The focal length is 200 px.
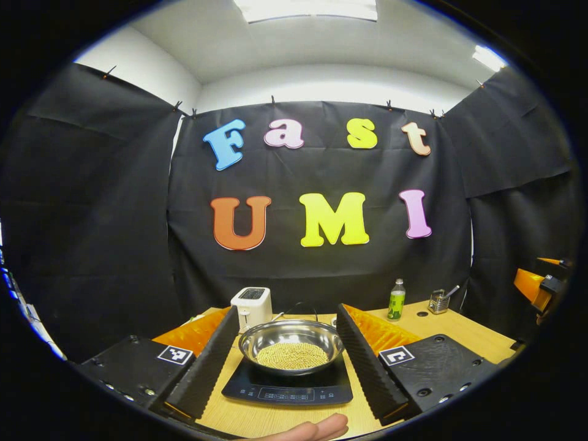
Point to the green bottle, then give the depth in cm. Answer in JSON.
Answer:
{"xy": [396, 302], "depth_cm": 60.1}

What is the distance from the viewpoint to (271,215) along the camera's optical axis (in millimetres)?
972

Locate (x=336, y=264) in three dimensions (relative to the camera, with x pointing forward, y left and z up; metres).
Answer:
(0.923, -0.210, -0.247)

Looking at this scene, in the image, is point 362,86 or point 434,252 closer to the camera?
point 434,252

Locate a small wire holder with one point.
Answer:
(440,302)

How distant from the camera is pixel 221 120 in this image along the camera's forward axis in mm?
1058

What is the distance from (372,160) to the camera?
0.974 meters

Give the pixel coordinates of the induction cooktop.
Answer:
(286, 387)

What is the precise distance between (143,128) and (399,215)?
1.540m

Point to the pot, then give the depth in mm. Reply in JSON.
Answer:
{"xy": [291, 343], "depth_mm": 442}

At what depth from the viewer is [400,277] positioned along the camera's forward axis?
0.860 m

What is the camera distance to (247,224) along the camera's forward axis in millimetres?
970

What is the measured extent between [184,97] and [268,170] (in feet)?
4.035

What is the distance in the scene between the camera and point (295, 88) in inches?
47.25

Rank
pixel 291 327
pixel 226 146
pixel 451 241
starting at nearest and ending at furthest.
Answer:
1. pixel 291 327
2. pixel 451 241
3. pixel 226 146

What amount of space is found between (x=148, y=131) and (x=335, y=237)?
1273 mm

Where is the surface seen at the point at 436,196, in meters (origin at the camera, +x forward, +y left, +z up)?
(0.874, -0.793, 0.158)

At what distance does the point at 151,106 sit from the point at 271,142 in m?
0.867

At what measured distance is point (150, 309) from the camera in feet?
2.223

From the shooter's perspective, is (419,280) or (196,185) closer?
(419,280)

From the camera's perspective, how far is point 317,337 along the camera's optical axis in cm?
46.0

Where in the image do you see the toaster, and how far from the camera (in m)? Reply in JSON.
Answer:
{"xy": [250, 305], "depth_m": 0.592}
